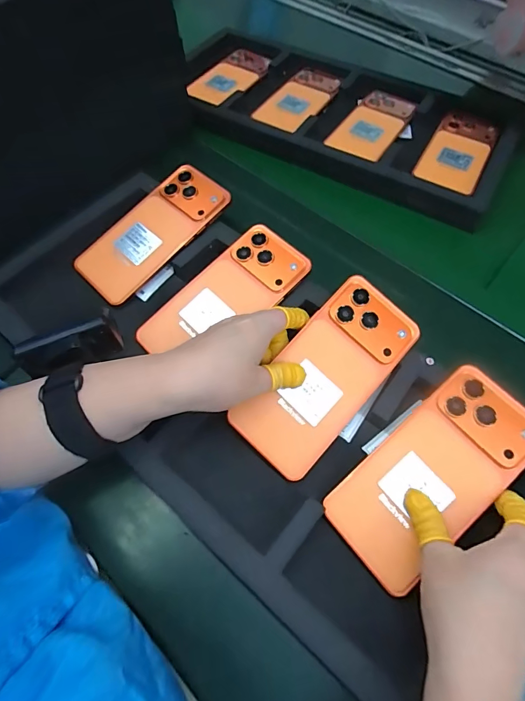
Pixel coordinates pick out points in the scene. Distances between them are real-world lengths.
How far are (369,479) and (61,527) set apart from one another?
0.215 metres

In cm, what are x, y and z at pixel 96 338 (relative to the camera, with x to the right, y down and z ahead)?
(-12.0, -1.0, 28.5)

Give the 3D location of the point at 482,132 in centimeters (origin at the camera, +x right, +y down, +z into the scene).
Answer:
(29.5, -29.3, 50.9)

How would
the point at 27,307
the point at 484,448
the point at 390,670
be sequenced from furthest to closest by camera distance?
the point at 27,307 → the point at 484,448 → the point at 390,670

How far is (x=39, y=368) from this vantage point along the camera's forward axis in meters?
0.275

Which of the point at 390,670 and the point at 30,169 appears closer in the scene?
the point at 390,670

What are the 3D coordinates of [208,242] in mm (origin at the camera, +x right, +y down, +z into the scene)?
(-55, -111, 394)

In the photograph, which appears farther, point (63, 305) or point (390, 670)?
point (63, 305)

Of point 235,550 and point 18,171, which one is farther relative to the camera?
point 18,171

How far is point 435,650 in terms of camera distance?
220 millimetres

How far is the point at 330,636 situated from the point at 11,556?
19.5 centimetres

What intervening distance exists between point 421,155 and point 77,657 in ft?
1.872

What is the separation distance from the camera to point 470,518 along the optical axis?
282 millimetres

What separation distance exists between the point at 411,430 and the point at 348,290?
0.121 meters

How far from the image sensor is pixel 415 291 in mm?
407

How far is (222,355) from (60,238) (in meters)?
0.252

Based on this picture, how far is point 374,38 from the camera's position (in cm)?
68.2

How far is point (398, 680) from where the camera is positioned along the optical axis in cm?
24.9

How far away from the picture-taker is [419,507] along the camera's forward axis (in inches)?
10.85

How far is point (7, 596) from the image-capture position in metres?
0.216

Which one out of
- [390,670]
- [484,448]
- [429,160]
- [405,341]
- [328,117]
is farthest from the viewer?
[328,117]

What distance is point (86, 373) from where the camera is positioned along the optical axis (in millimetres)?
268

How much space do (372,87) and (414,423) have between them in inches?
20.03
